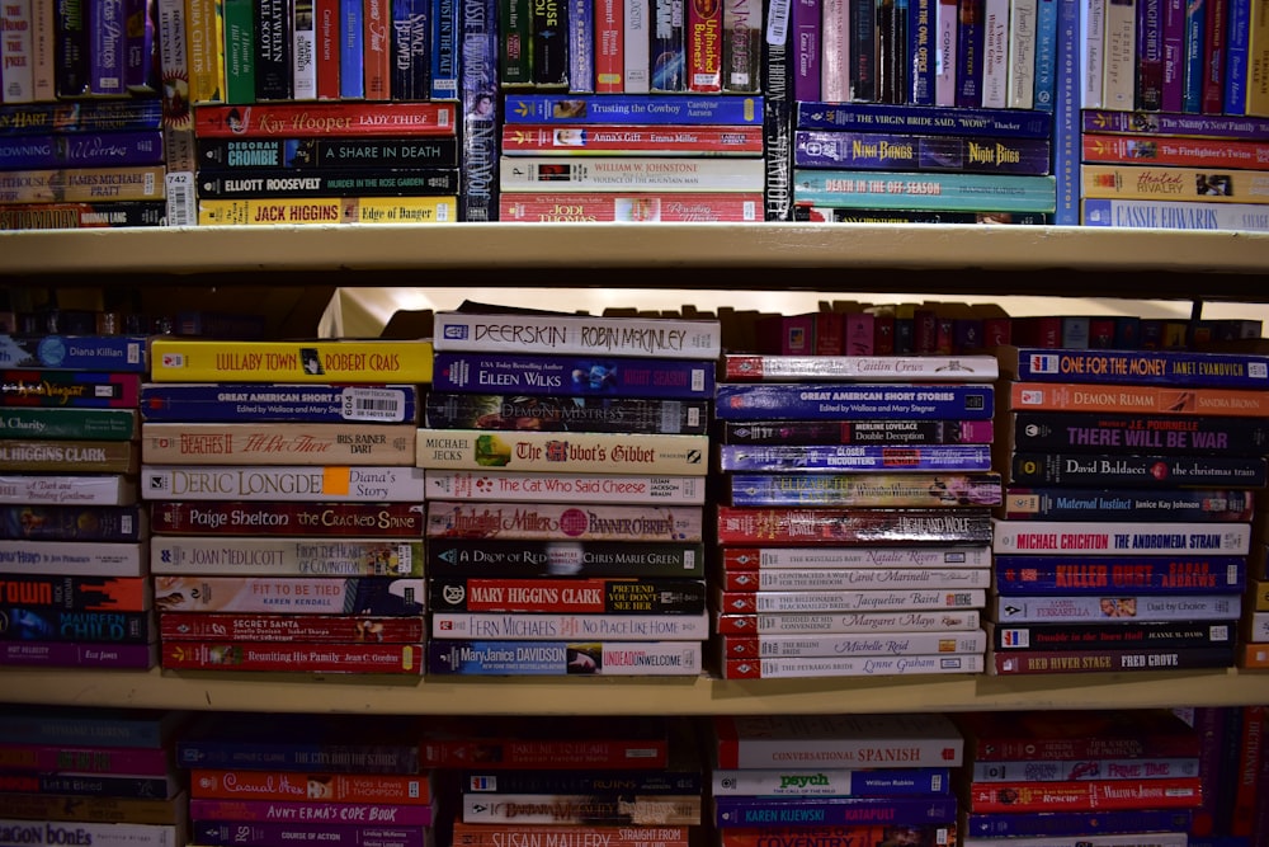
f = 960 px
[request] Width of the book stack leaning near <567, 493> please. (in metres)
[reply] 0.171m.
[request] Estimate the yellow book spine near <292, 361>'s real width, not how big it looks in the image. (in metres)
[reply] 0.023m.
[request] Give an estimate of the overall length of the yellow book spine near <292, 361>. (in metres)
[reply] 0.170m.
[request] Is the purple book spine near <574, 376> small enough across to fit a 0.01m opening? True or false?
[reply] False.
[request] What width must the gripper clear to close on the blue book spine near <852, 401>? (in metres)
[reply] 0.019m.
[request] Edge to edge, how wide is the book spine near <283, 483>? (in metres)
[reply] 0.017m.
[request] How far away from the viewer does the book spine near <283, 483> sit? (in metres)
[reply] 0.595m.
